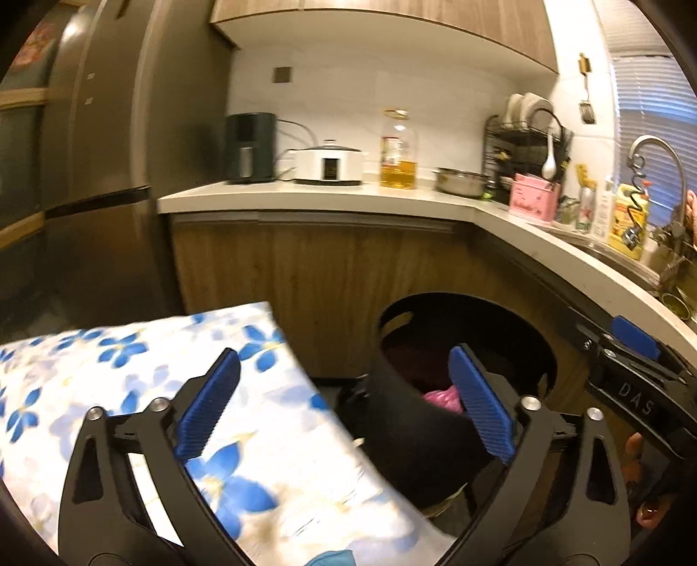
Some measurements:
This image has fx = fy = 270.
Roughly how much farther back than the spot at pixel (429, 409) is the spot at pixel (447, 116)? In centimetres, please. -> 90.6 cm
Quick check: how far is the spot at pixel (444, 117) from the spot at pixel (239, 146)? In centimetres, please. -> 98.0 cm
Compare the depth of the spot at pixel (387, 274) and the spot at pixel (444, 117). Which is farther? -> the spot at pixel (444, 117)
